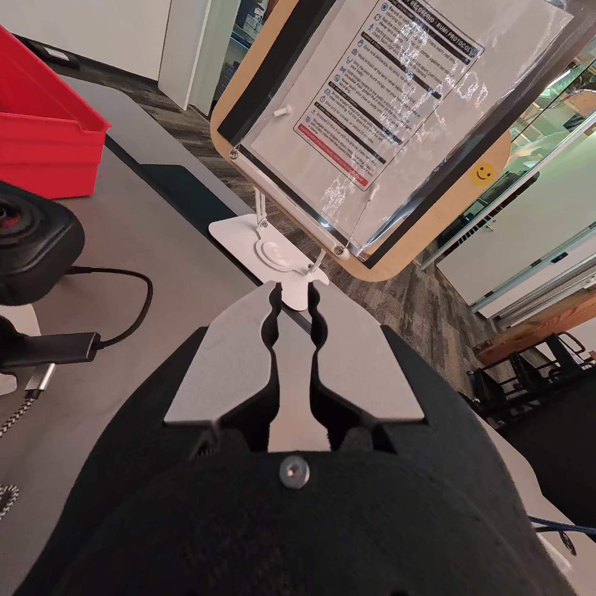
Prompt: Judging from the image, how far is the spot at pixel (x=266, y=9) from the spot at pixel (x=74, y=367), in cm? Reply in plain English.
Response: Around 427.0 centimeters, point to point.

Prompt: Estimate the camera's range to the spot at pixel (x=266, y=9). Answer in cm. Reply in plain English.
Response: 285.4 centimeters or so.

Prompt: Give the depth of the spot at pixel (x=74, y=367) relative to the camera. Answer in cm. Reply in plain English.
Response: That's 21.6 centimeters.

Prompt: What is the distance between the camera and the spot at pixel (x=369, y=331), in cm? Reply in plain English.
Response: Roughly 9.2 centimeters from the viewpoint.

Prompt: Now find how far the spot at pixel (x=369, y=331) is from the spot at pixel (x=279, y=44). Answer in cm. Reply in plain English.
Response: About 40.3 centimeters, straight-line.

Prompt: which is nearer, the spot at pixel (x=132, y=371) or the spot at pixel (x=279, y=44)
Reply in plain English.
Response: The spot at pixel (x=132, y=371) is closer to the camera.

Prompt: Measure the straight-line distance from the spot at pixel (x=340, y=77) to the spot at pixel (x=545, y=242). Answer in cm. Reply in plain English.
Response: It's about 419.9 centimeters.

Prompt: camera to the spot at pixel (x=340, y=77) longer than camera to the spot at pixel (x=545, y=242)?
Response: no

